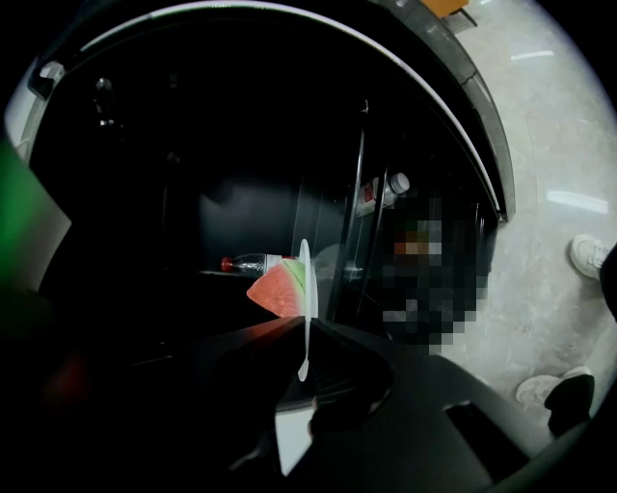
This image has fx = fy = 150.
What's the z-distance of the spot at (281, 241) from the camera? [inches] about 14.3 in
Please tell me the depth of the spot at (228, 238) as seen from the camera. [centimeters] about 33.1 cm
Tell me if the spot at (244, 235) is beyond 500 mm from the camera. nope
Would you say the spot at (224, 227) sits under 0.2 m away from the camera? nope
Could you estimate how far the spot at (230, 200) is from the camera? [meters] about 0.310 m
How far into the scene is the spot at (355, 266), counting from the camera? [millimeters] about 408 mm
